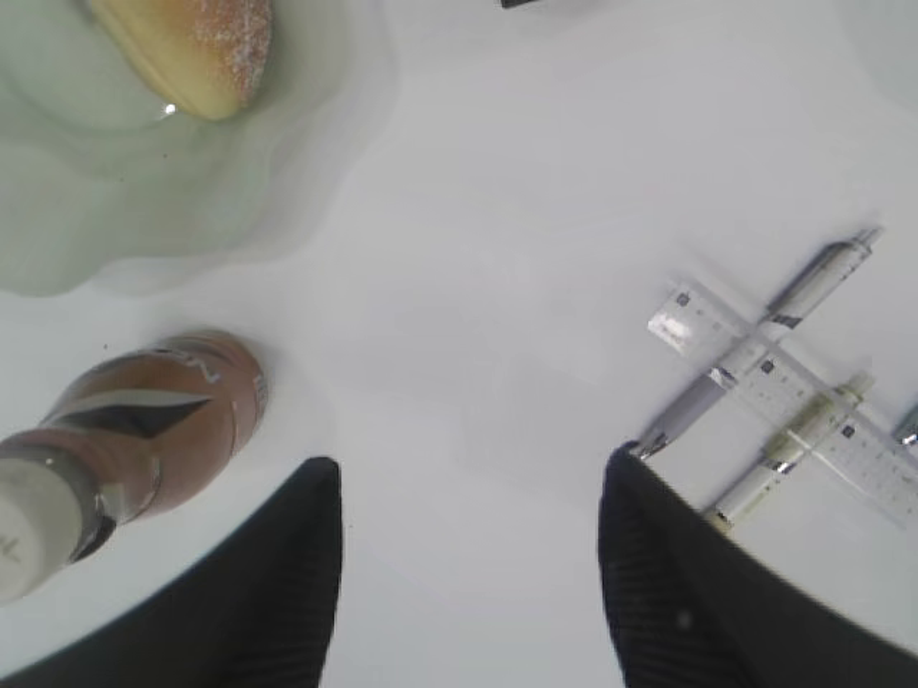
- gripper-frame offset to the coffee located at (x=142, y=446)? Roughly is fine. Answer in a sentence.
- It's 10 centimeters to the left, 4 centimeters down and 8 centimeters forward.
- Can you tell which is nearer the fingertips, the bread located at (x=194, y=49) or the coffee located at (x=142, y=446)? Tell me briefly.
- the coffee
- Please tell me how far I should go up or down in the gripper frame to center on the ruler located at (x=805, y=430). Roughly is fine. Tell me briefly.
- It's 9 centimeters down in the gripper's frame.
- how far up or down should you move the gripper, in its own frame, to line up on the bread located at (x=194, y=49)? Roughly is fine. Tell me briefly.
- Move 7 centimeters up.
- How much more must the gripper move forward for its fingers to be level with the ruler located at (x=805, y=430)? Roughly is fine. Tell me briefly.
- 19 centimeters.
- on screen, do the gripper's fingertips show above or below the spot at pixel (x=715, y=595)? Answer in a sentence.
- In the photo, the gripper's fingertips are above the spot at pixel (x=715, y=595).
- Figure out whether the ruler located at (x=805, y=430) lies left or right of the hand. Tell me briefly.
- I'm going with right.
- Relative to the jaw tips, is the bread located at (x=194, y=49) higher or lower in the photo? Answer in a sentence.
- In the photo, the bread located at (x=194, y=49) appears higher than the jaw tips.
